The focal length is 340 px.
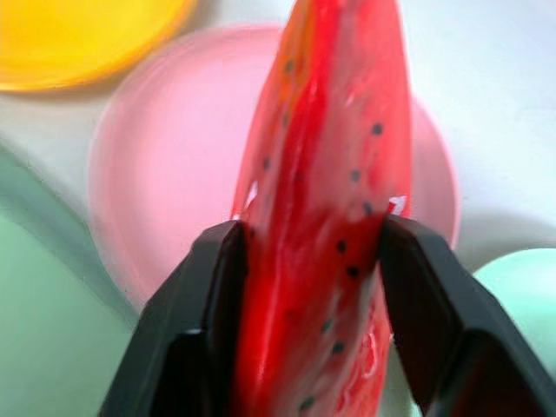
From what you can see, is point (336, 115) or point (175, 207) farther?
point (175, 207)

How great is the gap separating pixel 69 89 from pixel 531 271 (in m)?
0.298

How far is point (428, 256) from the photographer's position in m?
0.071

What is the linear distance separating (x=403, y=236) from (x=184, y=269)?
49 mm

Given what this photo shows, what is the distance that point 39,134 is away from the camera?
188mm

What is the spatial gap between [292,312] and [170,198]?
0.435 feet

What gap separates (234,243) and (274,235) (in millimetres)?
12

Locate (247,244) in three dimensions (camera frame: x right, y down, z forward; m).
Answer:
(-0.007, 0.009, 0.086)

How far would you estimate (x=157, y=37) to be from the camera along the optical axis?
8.49 inches

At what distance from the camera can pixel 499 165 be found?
0.241 m

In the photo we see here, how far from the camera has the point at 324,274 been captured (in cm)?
7.8

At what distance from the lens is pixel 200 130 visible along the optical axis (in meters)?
0.203

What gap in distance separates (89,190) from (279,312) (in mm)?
153

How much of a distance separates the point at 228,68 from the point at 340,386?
191 mm

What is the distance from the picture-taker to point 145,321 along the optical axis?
6.2 cm

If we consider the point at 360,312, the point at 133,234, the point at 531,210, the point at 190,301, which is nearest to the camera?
the point at 190,301

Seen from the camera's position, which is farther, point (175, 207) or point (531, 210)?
point (531, 210)

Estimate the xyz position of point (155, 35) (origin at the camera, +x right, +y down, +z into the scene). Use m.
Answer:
(-0.074, -0.110, 0.216)

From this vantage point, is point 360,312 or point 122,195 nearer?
point 360,312

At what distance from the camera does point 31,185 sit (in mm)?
178

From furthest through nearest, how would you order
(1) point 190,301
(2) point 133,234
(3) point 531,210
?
(3) point 531,210 → (2) point 133,234 → (1) point 190,301

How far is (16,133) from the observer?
7.32 inches

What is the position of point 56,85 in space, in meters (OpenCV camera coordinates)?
(-0.122, -0.069, 0.191)
